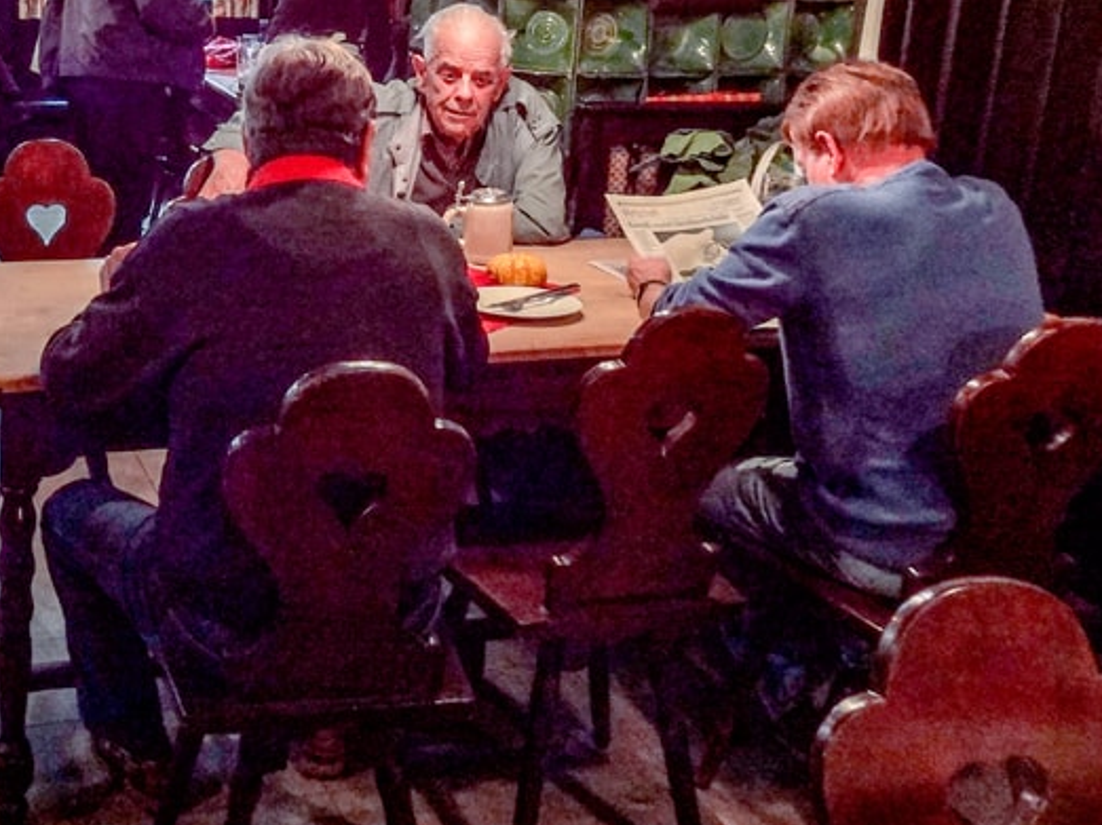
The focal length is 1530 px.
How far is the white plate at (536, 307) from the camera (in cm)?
264.5
